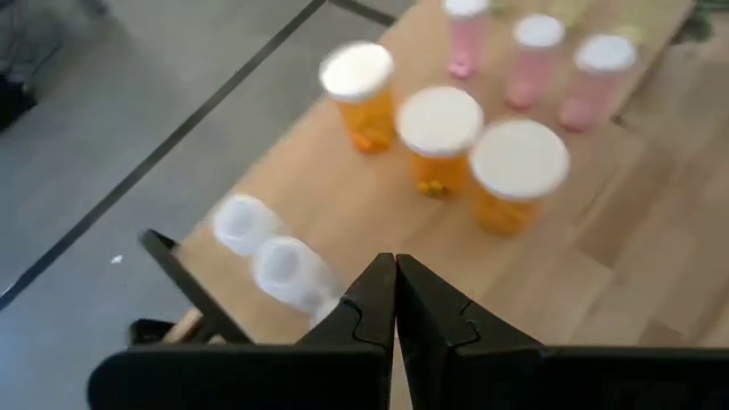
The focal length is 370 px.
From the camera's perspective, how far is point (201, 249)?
0.895 feet

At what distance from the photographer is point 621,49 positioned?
20.5 cm

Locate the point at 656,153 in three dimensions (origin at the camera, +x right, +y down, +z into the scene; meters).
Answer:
(0.308, -0.059, 0.388)

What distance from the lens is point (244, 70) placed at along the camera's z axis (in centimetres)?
179.4

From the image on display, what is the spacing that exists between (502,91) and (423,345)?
26.0 centimetres

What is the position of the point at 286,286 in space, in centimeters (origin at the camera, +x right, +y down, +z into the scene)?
(-4.2, 4.1, 19.2)

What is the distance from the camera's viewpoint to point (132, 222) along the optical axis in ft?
5.070

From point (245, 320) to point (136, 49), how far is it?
2.359 meters

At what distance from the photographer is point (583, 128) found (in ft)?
0.843

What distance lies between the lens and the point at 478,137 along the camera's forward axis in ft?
0.641

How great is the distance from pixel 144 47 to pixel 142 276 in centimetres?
135.5

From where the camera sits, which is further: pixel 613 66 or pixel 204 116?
pixel 204 116

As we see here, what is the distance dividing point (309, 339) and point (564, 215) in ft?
1.269

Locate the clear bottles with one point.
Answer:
(278, 264)

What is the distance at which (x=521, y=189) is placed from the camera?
177mm

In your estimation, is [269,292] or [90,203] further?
[90,203]

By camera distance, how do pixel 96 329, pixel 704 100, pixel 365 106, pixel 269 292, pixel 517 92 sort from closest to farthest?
pixel 269 292, pixel 365 106, pixel 517 92, pixel 704 100, pixel 96 329

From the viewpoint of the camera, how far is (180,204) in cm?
153.5
